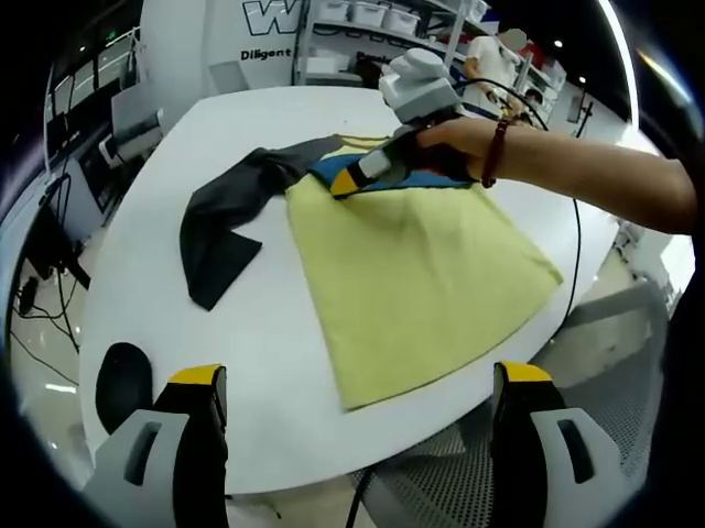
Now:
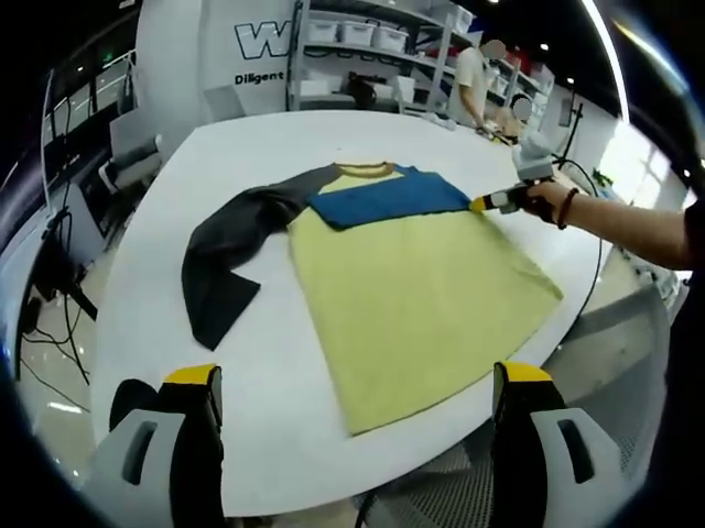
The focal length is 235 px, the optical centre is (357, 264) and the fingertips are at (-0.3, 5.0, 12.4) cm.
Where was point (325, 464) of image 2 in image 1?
[319, 442]
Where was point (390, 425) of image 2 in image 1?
[386, 400]
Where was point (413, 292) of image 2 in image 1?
[413, 262]
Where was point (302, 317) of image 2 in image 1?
[301, 280]
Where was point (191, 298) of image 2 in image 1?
[188, 258]
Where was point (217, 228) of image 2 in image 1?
[218, 189]
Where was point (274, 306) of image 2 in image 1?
[273, 268]
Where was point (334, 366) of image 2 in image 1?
[330, 336]
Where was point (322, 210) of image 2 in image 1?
[322, 177]
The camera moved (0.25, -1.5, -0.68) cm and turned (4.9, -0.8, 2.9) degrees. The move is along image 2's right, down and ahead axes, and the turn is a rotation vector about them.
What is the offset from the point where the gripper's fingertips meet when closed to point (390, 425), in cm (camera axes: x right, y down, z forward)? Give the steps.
Same point in image 1: (386, 400)
Lens distortion: too large to triangulate
Estimated depth ~ 15.8 cm
Right of the camera ~ 2.7 cm
Down from the camera ~ 13.2 cm
From the fingertips = (right, down, depth) - fingertips = (2.7, 13.2, 15.8) - (-0.3, 5.0, 12.4) = (3.0, 8.2, 3.4) cm
If I closed now, would that point be between the fingertips? no
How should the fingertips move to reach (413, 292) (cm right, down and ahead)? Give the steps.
Same point in image 1: (413, 262)
Lens distortion: small
Corrected for the turn = (413, 262) rotated by (-4.9, 0.8, -2.9) degrees = (417, 279)
Parallax in y = 279 - 292 = -13 px
Pixels from centre = 279 - 264 = 15 px
Depth = (focal length * move down - pixels from centre * move ahead) / parallax = (235 * (-1.5) - 15 * (-0.68)) / (-13) = (-352.5 - (-10.2)) / (-13) = -342.3 / (-13) = 26.3 cm
Right of the camera = (x - centre x) * depth / focal length = (413 - 357) * 26.3 / 235 = 6.3 cm
Down from the camera = (y - centre y) * depth / focal length = (292 - 264) * 26.3 / 235 = 3.1 cm
From the fingertips = (right, down, depth) - fingertips = (6.3, 3.1, 26.3) - (-0.3, 5.0, 12.4) = (6.6, -1.9, 13.9) cm
If I closed now, would that point be between the fingertips? no
